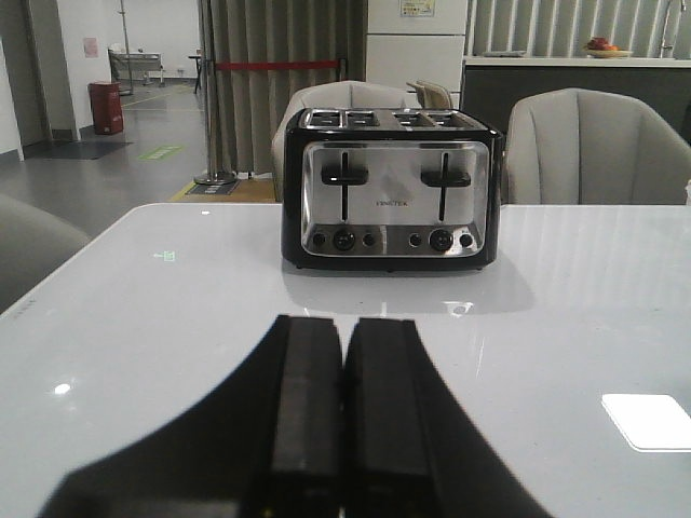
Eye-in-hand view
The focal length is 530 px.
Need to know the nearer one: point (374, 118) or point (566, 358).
point (566, 358)
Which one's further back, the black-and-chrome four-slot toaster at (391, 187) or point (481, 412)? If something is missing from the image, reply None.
the black-and-chrome four-slot toaster at (391, 187)
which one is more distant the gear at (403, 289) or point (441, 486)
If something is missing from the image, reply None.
None
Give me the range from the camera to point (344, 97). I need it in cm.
about 153.1 cm
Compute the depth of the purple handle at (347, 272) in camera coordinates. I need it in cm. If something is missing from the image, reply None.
None
